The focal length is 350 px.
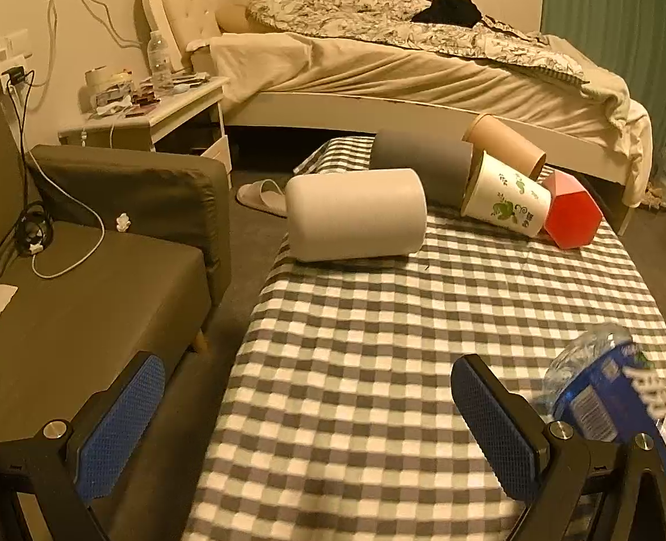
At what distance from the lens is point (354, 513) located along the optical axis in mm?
147

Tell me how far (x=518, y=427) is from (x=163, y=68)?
107.8 centimetres

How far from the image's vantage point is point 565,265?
29.4cm

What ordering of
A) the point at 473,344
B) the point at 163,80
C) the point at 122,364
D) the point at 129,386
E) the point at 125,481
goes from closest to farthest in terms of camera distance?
the point at 129,386 < the point at 473,344 < the point at 122,364 < the point at 125,481 < the point at 163,80

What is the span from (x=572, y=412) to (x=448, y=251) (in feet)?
0.615

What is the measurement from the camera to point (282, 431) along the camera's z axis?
0.180 m

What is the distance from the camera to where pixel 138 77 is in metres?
1.060

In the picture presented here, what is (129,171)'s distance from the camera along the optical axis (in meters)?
0.578

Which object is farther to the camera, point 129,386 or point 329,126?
point 329,126

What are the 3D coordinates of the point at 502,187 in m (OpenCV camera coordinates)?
(0.160, -0.075, 0.293)

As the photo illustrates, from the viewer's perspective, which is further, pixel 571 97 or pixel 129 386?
pixel 571 97

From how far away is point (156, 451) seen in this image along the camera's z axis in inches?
21.35

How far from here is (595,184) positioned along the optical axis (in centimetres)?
141.6

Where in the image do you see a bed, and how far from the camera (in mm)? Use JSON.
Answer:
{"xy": [432, 78], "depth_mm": 1037}

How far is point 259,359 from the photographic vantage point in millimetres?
215

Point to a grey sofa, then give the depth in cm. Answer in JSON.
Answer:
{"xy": [36, 300], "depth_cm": 47.8}

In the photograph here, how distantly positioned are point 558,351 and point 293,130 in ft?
4.939

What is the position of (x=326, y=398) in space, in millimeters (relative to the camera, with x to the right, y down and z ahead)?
(-3, 76, 199)

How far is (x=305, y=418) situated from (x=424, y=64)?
46.77 inches
